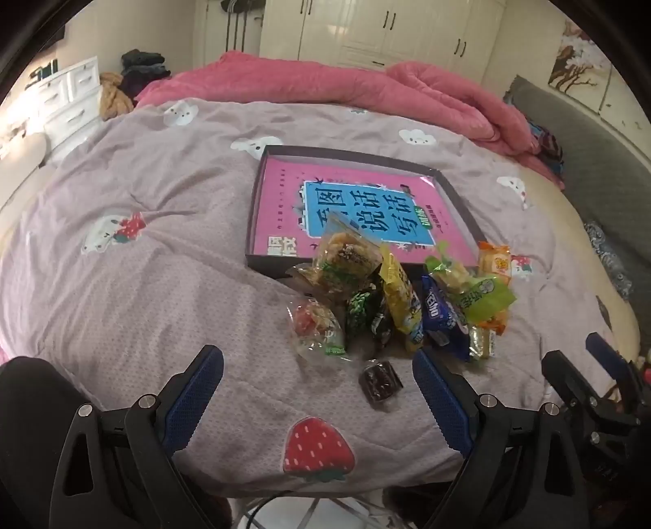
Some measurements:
### Can you tell how far the spot at (490, 335) is from the camera in mm? No need to be exact. Just the number.
206

### Can you tell how far the spot at (398, 139) is from the camera in mm? No need to be exact. Just the number.
488

### Can you tell how far the spot at (152, 253) is from the camera in mm? No need to be exact. Just the number.
223

### Can you tell how far the spot at (125, 376) is from the camera in mm? No need to be exact. Just the number.
156

